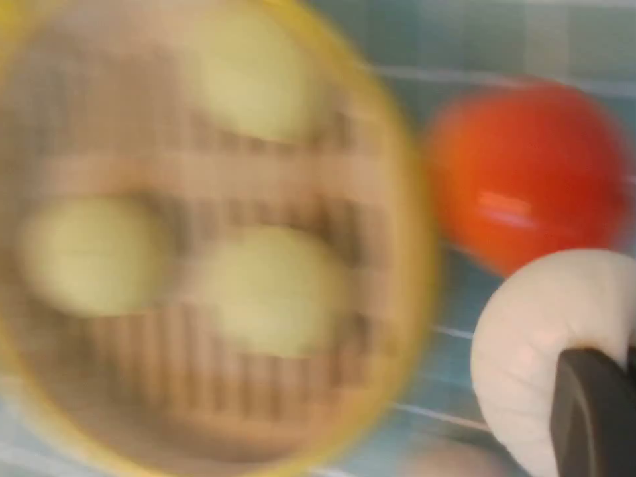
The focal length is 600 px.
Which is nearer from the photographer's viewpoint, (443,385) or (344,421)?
(344,421)

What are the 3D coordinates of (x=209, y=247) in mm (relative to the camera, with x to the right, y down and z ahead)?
(-51, 4, 287)

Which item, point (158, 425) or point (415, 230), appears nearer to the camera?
point (415, 230)

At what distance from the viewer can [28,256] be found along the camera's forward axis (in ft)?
0.992

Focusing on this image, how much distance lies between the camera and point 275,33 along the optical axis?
0.822 feet

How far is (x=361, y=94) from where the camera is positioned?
0.774ft

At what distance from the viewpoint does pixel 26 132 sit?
30.5 cm

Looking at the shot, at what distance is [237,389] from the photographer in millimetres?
287

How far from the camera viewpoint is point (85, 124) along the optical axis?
1.007 feet

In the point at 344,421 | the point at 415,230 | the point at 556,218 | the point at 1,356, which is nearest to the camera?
the point at 556,218

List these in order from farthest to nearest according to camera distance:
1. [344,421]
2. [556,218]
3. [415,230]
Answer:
[344,421] → [415,230] → [556,218]

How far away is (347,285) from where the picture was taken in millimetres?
255

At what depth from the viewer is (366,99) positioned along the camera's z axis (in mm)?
235

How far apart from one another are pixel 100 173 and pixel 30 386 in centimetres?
10.5

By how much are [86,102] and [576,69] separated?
23.5 centimetres

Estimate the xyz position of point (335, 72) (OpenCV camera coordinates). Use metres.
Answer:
(0.007, -0.066, 0.242)

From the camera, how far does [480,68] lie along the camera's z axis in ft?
0.956

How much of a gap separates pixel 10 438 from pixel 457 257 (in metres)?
0.285

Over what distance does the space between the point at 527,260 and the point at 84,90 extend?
0.735ft

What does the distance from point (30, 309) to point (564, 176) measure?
0.246 meters

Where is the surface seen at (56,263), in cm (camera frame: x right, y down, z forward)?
(-11.7, 1.1, 28.3)

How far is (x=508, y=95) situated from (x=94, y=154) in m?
0.201

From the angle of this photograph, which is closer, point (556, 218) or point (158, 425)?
point (556, 218)
